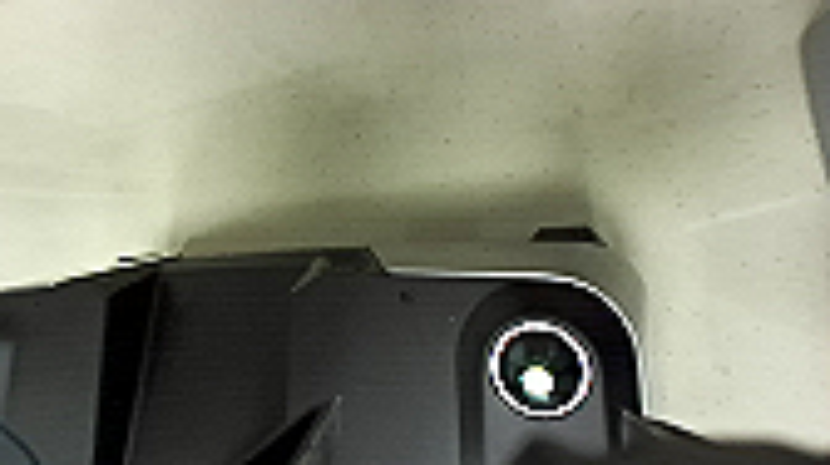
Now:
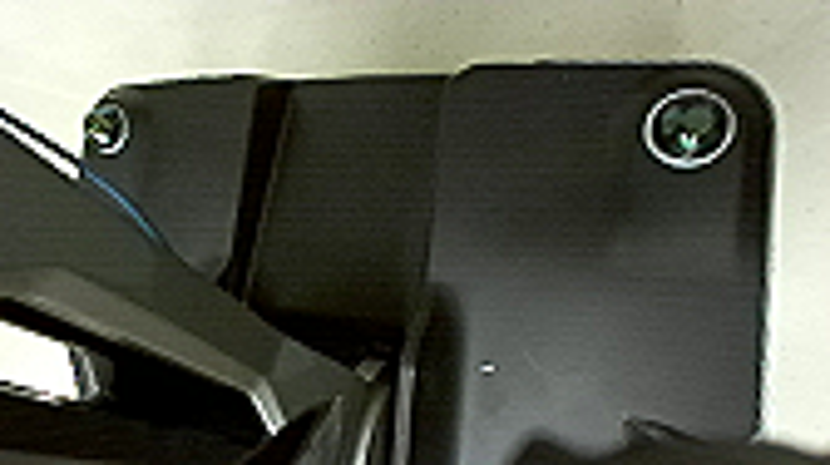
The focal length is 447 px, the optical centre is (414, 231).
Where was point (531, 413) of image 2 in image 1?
out of view
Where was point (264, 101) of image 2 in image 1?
[119, 308]
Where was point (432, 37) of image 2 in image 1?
[337, 162]
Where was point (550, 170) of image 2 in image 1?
[398, 412]
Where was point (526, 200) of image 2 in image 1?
[375, 449]
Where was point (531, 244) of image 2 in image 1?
out of view
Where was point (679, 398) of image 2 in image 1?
out of view
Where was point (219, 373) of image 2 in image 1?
out of view
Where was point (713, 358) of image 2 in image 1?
out of view
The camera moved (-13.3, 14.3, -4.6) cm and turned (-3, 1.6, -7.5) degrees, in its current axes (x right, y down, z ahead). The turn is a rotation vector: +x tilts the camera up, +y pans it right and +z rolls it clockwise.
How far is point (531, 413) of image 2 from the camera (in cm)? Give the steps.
Match in image 1: out of view, so can't triangulate
Estimated depth: about 32.3 cm
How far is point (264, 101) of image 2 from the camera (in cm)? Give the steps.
Match in image 1: (119, 308)
Lens distortion: small
With the camera's turn undone = (119, 308) rotated by (3, -1.6, 7.5) degrees = (96, 245)
Shift in x = 96 - 264 = -168 px
Pixels from centre = 96 - 414 = -318 px
Depth = (focal length * move right - pixels from centre * move ahead) / shift = (447 * (-13.3) - (-318) * (-4.6)) / (-168) = (-5945.1 - 1462.8) / (-168) = -7407.9 / (-168) = 44.1 cm
